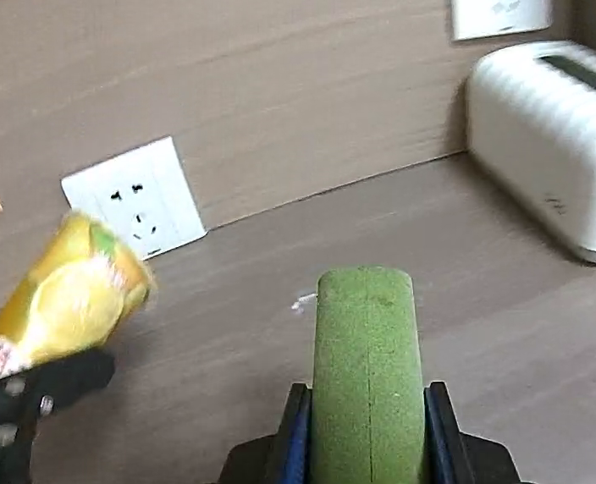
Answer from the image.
camera range gap the white toaster at (591, 162) over the green box at (368, 398) - 14.5 cm
nearest pick (the spot at (471, 449), the spot at (90, 121)) - the spot at (471, 449)
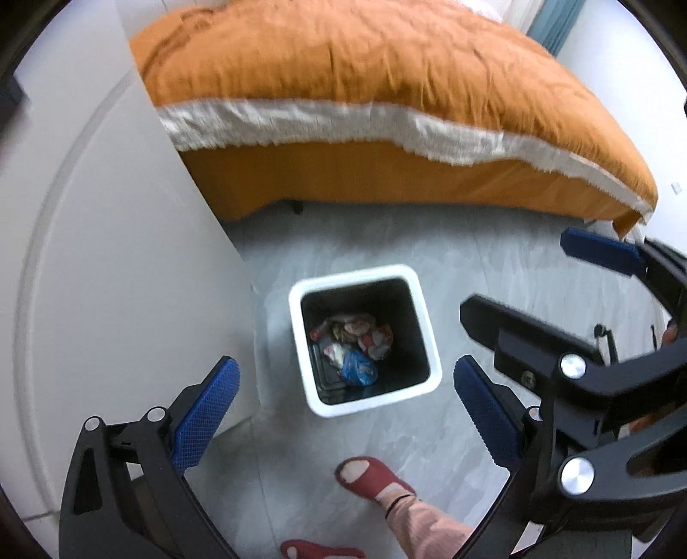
camera range gap the blue snack bag at (359, 366) over the spot at (120, 338) - 45.5 cm
nearest pick (the spot at (250, 437), the spot at (388, 397)) - the spot at (388, 397)
